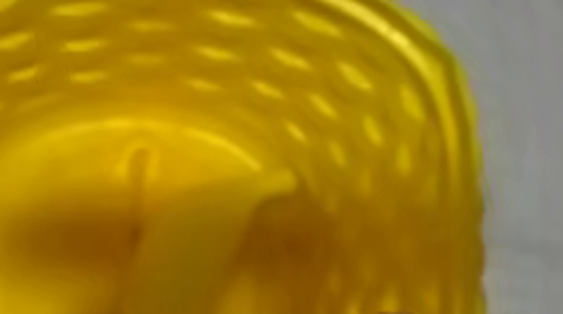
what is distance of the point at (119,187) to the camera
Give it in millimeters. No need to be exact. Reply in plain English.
The estimated depth of the point at (119,187) from the camera is 284 mm.

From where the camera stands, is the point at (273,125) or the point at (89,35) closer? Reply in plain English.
Looking at the point at (273,125) and the point at (89,35), the camera sits closer to the point at (89,35).

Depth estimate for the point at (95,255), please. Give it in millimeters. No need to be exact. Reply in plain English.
The depth of the point at (95,255) is 276 mm.

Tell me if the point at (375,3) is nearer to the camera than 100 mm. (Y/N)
N

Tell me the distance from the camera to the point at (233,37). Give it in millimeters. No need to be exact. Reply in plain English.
Looking through the camera, the point at (233,37) is about 249 mm away.

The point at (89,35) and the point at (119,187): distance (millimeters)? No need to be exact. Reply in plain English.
The point at (119,187) lies at a distance from the point at (89,35) of about 68 mm.

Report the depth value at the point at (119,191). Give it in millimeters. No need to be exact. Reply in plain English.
Relative to the camera, the point at (119,191) sits at a depth of 284 mm.

